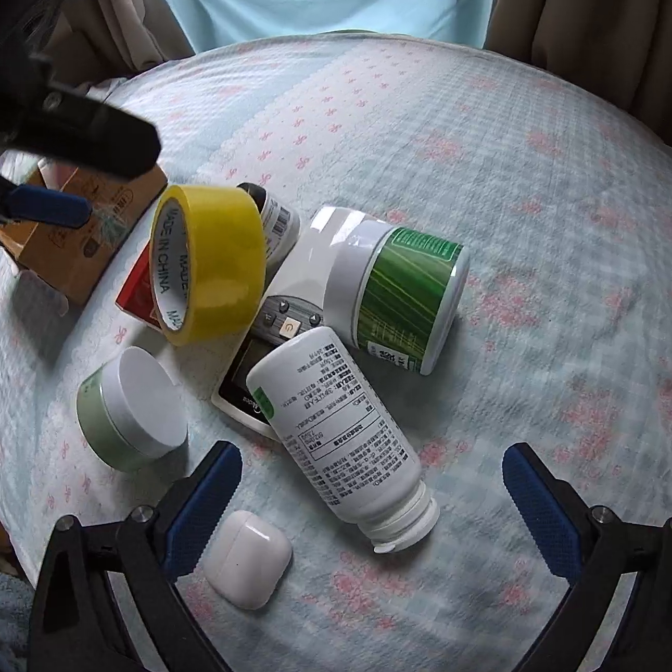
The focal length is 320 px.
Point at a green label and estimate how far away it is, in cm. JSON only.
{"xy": [408, 278], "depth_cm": 13.1}
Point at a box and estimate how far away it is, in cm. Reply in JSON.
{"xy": [134, 299], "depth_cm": 17.8}
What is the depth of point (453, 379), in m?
0.179
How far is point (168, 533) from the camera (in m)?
0.061
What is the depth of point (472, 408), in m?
0.172
